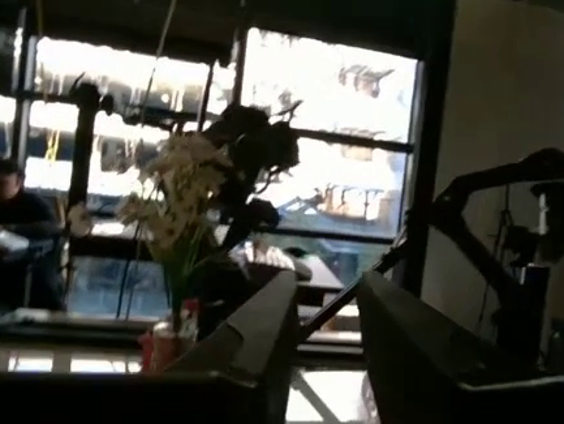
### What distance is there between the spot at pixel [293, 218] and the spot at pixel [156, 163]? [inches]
84.3 inches

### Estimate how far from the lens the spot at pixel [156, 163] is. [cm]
54.3 centimetres

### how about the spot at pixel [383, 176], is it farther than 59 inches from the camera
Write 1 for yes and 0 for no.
1

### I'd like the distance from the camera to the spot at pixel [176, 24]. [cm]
222.7 centimetres

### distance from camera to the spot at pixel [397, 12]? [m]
2.345 metres

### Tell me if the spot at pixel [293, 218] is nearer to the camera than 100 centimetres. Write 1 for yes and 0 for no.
0

